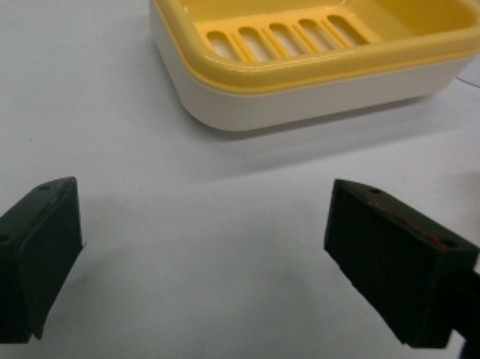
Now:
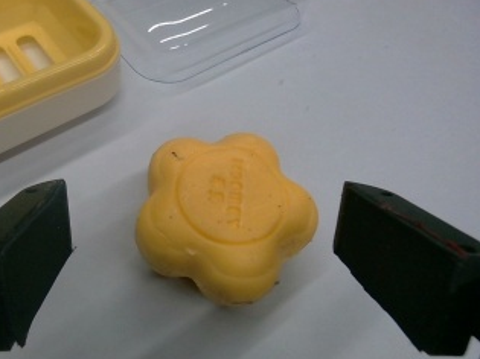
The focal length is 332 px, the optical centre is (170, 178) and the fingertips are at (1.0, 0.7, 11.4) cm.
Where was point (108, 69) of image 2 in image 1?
[470, 55]
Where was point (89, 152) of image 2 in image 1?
[409, 138]
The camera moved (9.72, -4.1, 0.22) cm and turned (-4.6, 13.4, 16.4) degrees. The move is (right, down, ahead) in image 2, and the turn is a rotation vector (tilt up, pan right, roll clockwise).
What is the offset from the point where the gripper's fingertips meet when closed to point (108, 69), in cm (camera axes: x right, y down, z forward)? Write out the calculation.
Same point in image 1: (470, 55)
Lens distortion: small
Corrected for the turn = (470, 55) rotated by (4.6, -13.4, -16.4) degrees = (318, -17)
Disparity in x = 318 − 108 = 210 px
Pixels from centre = 318 − 170 = 148 px
Depth = (focal length × move right − pixels from centre × move ahead) / disparity = (332 × 9.72 − 148 × 0.22) / 210 = (3227.04 − 32.56) / 210 = 3194.48 / 210 = 15.2 cm
Right of the camera = (x − centre x) × depth / focal length = (108 − 170) × 15.2 / 332 = -2.8 cm
Down from the camera = (y − centre y) × depth / focal length = (69 − 178) × 15.2 / 332 = -5.0 cm
Offset = (right, down, depth) − fingertips = (-2.8, -5.0, 15.2) − (1.0, 0.7, 11.4) = (-3.8, -5.7, 3.8) cm
Is that point where the fingertips would close? no
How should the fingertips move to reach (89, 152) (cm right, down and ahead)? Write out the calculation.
Same point in image 1: (409, 138)
Lens distortion: small
Corrected for the turn = (409, 138) rotated by (4.6, -13.4, -16.4) degrees = (289, 68)
Disparity in x = 289 − 89 = 200 px
Pixels from centre = 289 − 170 = 119 px
Depth = (focal length × move right − pixels from centre × move ahead) / disparity = (332 × 9.72 − 119 × 0.22) / 200 = (3227.04 − 26.18) / 200 = 3200.86 / 200 = 16.0 cm
Right of the camera = (x − centre x) × depth / focal length = (89 − 170) × 16.0 / 332 = -3.9 cm
Down from the camera = (y − centre y) × depth / focal length = (152 − 178) × 16.0 / 332 = -1.3 cm
Offset = (right, down, depth) − fingertips = (-3.9, -1.3, 16.0) − (1.0, 0.7, 11.4) = (-4.9, -2.0, 4.6) cm
Is that point where the fingertips would close? no
